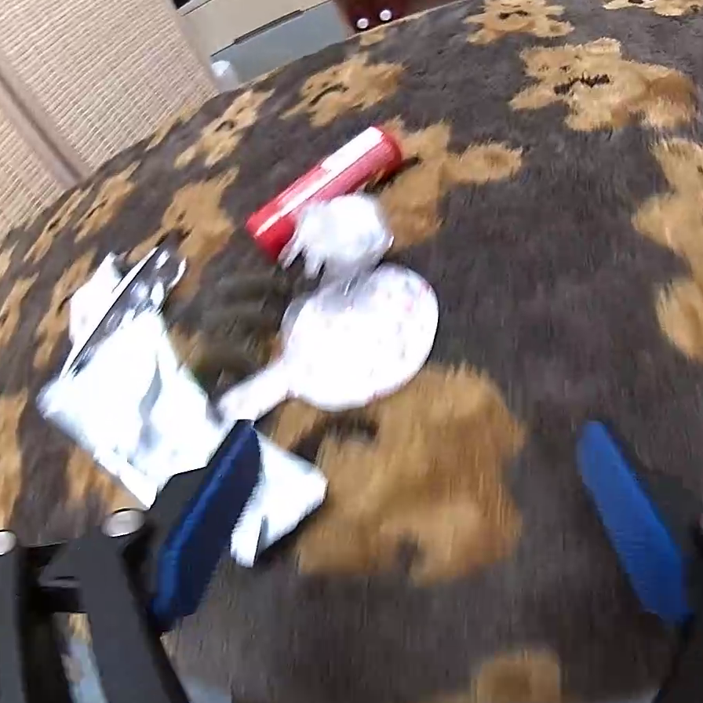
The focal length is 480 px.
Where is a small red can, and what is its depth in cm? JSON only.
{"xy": [373, 154], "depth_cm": 25.1}
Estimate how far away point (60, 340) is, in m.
0.304
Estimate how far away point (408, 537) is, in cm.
14.4
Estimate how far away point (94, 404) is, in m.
0.163
